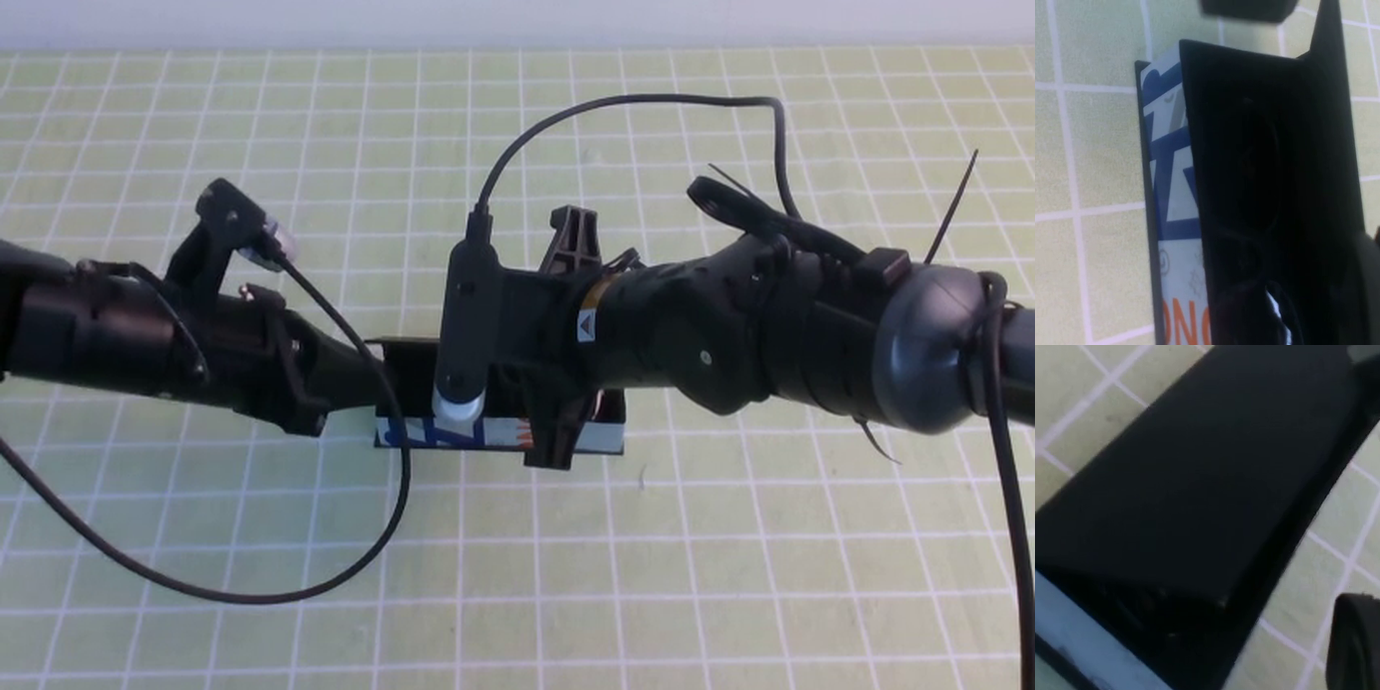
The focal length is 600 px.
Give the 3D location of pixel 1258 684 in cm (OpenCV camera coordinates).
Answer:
(1.6, 5.2, 18.9)

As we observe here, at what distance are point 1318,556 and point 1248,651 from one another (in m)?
0.051

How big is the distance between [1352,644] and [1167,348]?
0.183 meters

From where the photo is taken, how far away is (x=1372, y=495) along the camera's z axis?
256 mm

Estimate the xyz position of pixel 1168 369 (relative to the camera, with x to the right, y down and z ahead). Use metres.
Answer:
(-0.016, -0.062, 0.247)

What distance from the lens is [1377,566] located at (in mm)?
235

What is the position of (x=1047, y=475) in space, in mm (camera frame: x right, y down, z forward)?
(-54, -14, 200)

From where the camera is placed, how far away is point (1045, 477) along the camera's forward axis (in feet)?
0.653

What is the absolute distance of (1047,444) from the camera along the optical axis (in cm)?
20.5

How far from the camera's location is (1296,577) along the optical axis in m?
0.216

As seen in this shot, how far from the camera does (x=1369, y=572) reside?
23.1 centimetres

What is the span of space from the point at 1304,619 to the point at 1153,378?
4.38 inches

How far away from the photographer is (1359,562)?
23.2 centimetres

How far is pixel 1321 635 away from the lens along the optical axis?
0.207 metres

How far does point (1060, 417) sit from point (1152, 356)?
0.055m

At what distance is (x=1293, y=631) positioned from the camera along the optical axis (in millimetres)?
204

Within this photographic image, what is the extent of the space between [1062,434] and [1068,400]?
0.016m
